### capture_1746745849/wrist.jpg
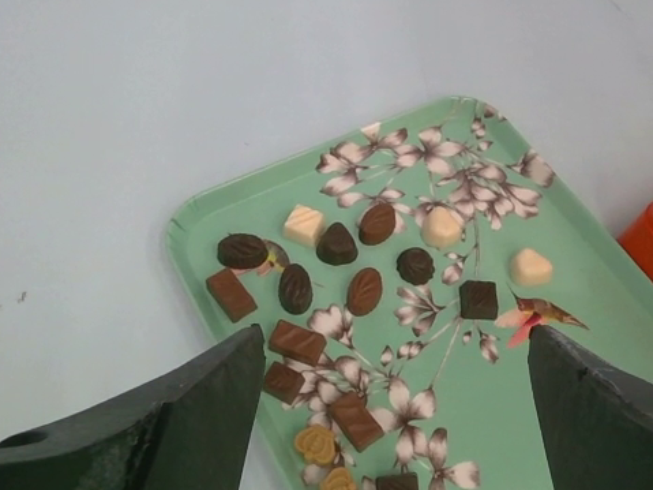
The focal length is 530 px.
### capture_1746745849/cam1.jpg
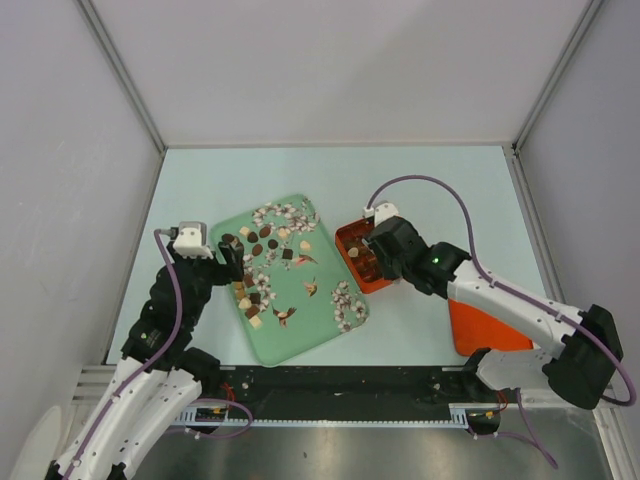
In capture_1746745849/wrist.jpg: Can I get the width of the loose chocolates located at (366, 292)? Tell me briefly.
It's about 25 millimetres across.
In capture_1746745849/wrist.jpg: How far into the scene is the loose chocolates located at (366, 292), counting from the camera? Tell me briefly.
That's 383 millimetres.
